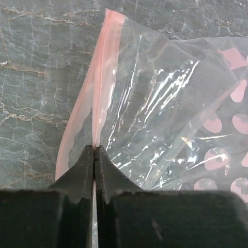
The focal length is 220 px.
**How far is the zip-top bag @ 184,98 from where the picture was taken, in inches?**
about 9.3 inches

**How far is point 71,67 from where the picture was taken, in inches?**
about 7.6 inches

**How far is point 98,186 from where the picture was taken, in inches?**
about 3.2 inches

